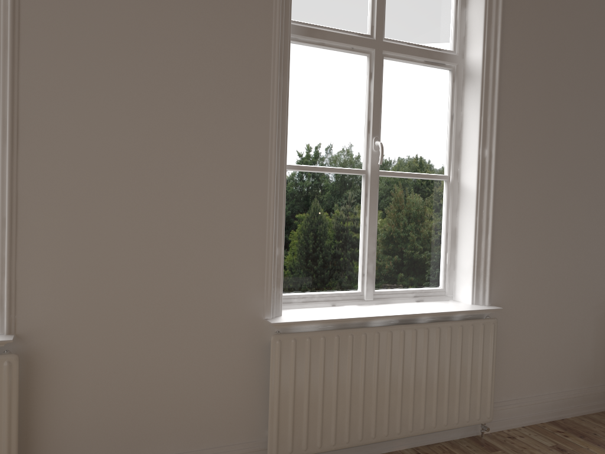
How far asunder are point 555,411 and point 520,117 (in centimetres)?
164

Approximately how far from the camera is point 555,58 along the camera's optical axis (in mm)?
2824

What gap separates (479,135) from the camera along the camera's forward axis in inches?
105

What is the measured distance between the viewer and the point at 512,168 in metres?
2.74

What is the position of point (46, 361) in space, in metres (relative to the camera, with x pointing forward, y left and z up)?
(1.88, 0.92, -0.48)

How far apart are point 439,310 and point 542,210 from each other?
2.85ft

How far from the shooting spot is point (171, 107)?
2.01m

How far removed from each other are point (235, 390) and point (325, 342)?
0.42 metres

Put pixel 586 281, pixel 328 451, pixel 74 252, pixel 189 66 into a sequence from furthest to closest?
1. pixel 586 281
2. pixel 328 451
3. pixel 189 66
4. pixel 74 252

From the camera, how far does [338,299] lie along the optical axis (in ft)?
8.41

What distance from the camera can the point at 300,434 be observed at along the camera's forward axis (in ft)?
7.28

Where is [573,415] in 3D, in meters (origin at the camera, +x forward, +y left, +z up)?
(2.98, -1.54, -1.07)

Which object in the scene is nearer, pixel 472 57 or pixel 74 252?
pixel 74 252

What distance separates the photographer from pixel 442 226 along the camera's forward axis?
2.83 m

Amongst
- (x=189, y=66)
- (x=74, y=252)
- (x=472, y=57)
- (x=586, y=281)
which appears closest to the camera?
(x=74, y=252)

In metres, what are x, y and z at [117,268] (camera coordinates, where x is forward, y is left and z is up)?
(1.96, 0.69, -0.16)

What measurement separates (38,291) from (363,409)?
1.42 meters

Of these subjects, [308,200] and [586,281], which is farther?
[586,281]

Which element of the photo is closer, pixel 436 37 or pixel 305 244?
pixel 305 244

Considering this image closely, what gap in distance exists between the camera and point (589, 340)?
3042 mm

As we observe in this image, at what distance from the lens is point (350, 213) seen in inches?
102

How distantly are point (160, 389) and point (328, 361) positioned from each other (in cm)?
70

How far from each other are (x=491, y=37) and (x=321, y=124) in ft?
3.29
